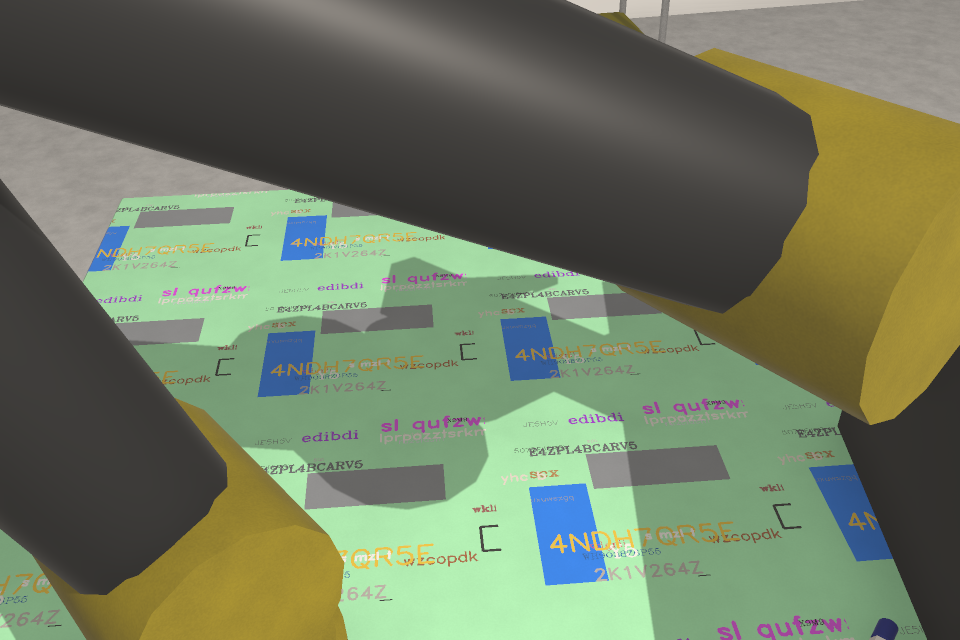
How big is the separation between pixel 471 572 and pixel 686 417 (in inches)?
6.45

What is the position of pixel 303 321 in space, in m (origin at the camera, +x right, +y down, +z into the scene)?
(-0.117, 0.001, 0.615)

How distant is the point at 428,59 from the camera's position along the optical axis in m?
0.186

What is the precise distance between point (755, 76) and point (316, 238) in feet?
1.588

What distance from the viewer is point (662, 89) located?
212mm

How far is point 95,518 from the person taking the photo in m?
0.267

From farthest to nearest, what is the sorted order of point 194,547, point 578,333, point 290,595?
point 578,333 → point 290,595 → point 194,547

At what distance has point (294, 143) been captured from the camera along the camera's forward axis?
187 millimetres

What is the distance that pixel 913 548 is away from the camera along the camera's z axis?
428 mm

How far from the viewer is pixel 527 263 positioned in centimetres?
66.8

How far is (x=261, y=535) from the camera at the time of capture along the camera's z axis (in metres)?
0.296

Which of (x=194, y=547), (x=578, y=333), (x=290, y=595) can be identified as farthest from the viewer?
(x=578, y=333)

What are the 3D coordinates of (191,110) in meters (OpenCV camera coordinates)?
(-0.055, -0.040, 0.179)

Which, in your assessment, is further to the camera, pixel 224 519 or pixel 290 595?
pixel 290 595

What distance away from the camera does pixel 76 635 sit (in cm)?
42.2

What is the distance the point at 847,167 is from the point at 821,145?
0.033 feet

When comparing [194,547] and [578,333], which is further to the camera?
[578,333]

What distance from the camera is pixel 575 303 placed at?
627mm

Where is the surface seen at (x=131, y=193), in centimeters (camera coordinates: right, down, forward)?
(-95.0, -34.5, 253.9)

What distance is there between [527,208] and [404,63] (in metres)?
0.044

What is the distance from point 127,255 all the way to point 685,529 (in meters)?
0.450

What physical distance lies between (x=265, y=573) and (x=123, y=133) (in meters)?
0.170
